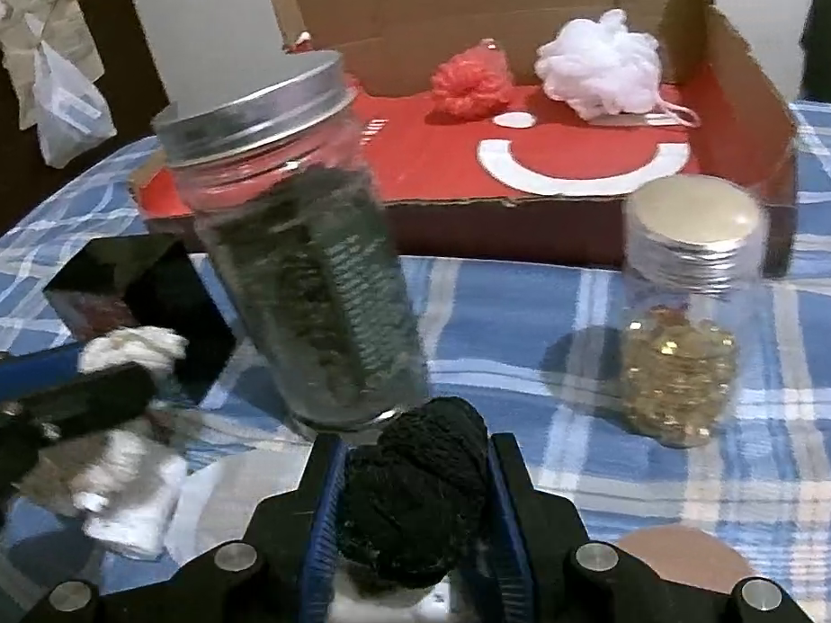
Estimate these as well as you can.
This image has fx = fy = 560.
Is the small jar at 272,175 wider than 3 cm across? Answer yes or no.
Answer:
yes
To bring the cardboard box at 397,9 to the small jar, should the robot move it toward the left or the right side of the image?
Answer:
left
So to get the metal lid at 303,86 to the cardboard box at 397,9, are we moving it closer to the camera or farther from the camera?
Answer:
farther
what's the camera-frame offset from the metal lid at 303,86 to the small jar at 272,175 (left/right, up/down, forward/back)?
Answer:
left 0.8 cm; down 2.1 cm; forward 0.8 cm
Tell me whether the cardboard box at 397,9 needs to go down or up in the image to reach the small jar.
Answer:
down
